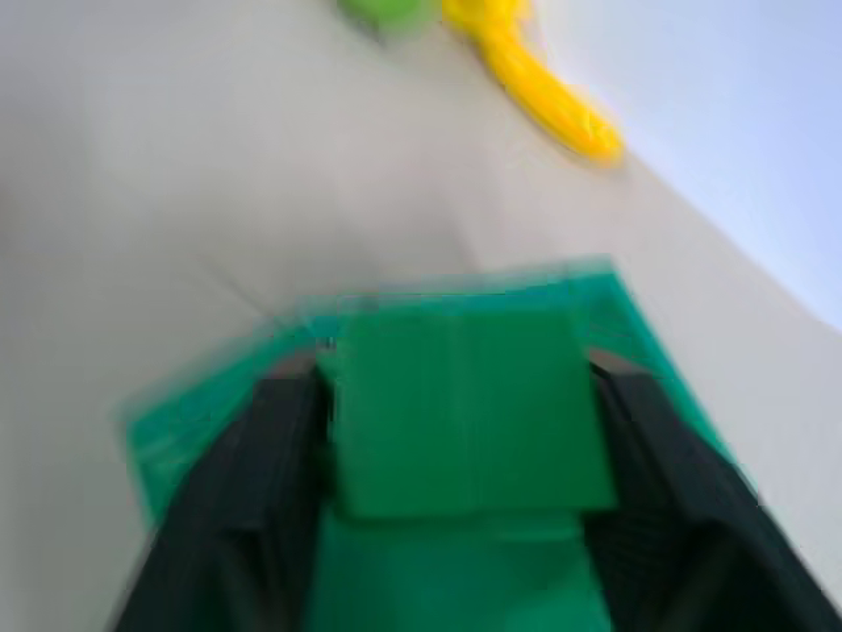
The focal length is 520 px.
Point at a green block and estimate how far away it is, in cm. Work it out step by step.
Position in the image: (466, 415)
Edge pixels: (335, 416), (594, 409)
Size in the image = √((594 − 335)² + (416 − 409)²) = 259 px
True size ≈ 3.7 cm
Distance from the camera = focal length × true size ÷ size in the image = 520 × 3.7 ÷ 259 = 7.4 cm
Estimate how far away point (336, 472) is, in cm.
7.2
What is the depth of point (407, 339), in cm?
7.9
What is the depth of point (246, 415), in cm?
6.8
